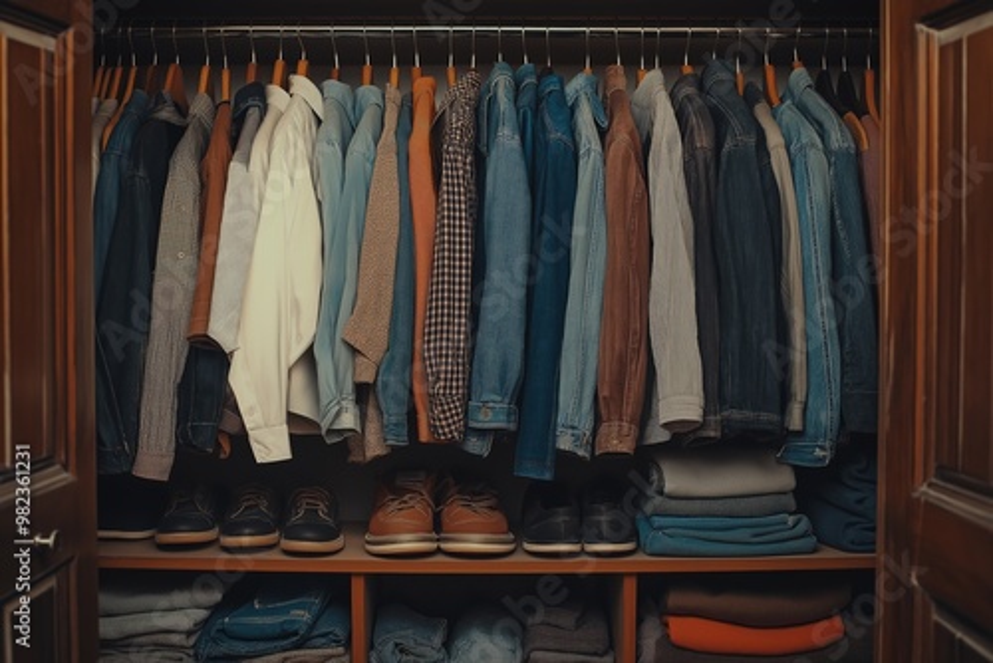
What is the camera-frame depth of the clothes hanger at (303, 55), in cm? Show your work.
Edge pixels: (300, 29), (299, 75)
Real size across the line of sight ≈ 8.9 cm
Apparent size = sqrt((300 - 299)^2 + (75 - 29)^2) = 46 px
Focal length ≈ 920 px
Depth = focal length * real size / apparent size = 920 * 8.9 / 46 = 178.0 cm
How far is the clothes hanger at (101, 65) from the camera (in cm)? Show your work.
Edge pixels: (105, 32), (97, 99)
Real size across the line of sight ≈ 13.3 cm
Apparent size = sqrt((105 - 97)^2 + (99 - 32)^2) = 67 px
Depth = focal length * real size / apparent size = 920 * 13.3 / 67 = 182.6 cm
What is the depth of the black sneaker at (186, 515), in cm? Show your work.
Edge pixels: (156, 529), (219, 529)
Real size across the line of sight ≈ 11.3 cm
Apparent size = 219 - 156 = 63 px
Depth = focal length * real size / apparent size = 920 * 11.3 / 63 = 165.0 cm
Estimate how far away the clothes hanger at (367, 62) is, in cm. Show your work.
Edge pixels: (366, 28), (366, 85)
Real size across the line of sight ≈ 11.1 cm
Apparent size = 85 - 28 = 57 px
Depth = focal length * real size / apparent size = 920 * 11.1 / 57 = 179.2 cm
